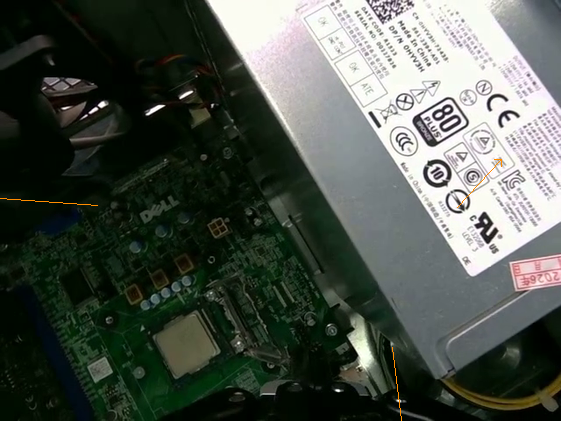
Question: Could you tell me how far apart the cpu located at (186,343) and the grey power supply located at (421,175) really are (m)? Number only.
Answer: 0.180

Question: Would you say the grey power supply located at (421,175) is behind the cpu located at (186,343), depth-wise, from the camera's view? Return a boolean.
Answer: False

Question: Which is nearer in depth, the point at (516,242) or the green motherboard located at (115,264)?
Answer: point at (516,242)

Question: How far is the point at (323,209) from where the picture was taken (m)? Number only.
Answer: 0.096

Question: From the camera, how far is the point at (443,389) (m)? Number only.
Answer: 0.221

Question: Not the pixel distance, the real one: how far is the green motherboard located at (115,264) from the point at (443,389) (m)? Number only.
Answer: 0.226

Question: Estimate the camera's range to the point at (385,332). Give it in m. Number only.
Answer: 0.113

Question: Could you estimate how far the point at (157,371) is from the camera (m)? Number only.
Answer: 0.214

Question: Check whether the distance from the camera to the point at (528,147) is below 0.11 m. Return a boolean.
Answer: True

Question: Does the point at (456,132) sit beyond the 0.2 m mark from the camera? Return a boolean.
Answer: False

